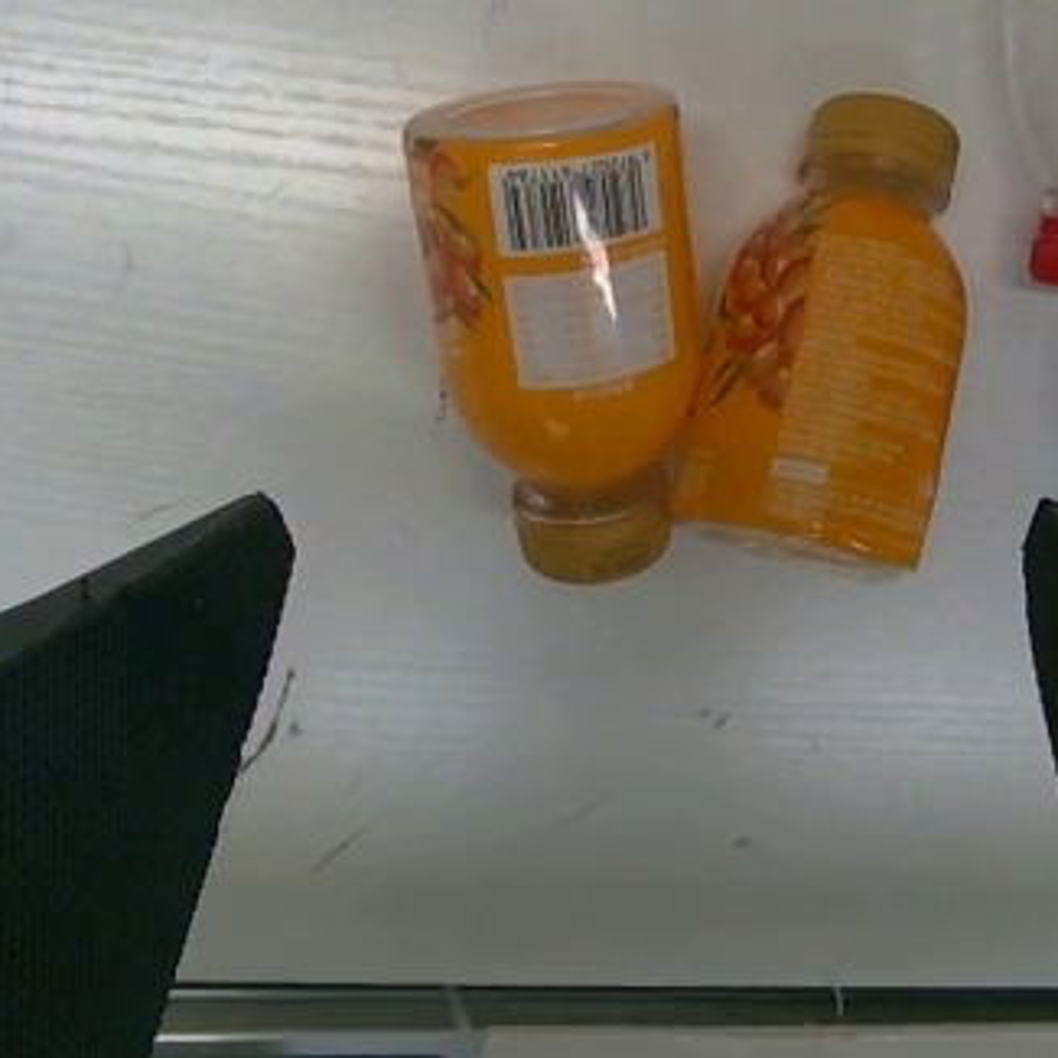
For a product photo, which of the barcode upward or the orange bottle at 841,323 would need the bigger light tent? the orange bottle
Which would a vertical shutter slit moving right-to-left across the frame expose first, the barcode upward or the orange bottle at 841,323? the orange bottle
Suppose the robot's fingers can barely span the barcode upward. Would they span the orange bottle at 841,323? no
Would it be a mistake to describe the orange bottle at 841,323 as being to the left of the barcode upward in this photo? yes
